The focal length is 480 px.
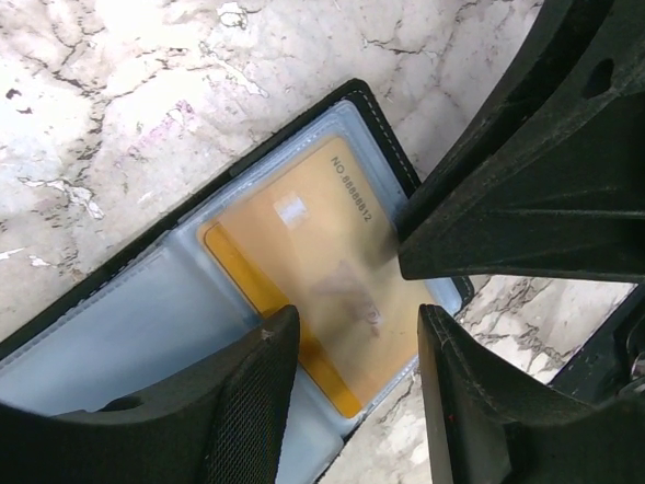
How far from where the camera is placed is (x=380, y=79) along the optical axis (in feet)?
0.573

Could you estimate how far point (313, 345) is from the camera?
15.9 cm

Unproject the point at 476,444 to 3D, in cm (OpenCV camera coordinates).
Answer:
(2.2, 2.9, 6.4)

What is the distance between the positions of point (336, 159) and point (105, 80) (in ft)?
0.222

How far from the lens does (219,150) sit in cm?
14.7

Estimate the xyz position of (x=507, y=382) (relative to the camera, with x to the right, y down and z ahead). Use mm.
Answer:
(33, 25, 80)

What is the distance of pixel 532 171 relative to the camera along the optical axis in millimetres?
125

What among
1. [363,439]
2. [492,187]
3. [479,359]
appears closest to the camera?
[479,359]

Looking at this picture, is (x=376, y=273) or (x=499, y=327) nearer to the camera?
(x=376, y=273)

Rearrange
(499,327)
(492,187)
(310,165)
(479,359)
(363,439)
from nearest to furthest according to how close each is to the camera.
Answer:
(479,359) < (492,187) < (310,165) < (363,439) < (499,327)

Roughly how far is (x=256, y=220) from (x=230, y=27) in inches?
2.25

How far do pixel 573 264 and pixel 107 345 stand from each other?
13.5 centimetres

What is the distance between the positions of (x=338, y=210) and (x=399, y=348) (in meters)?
0.059

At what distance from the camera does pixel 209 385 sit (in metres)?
0.084

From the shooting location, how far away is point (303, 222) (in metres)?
0.153

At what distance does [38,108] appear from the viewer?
4.87 inches

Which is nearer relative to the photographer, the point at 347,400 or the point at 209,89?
the point at 209,89

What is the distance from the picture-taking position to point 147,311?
0.136 m

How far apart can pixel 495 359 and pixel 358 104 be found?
0.104 meters

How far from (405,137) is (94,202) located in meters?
0.109

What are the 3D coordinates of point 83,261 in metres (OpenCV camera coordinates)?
(-0.061, 0.005, 0.131)

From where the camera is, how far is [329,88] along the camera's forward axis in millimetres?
164

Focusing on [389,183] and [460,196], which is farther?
[389,183]
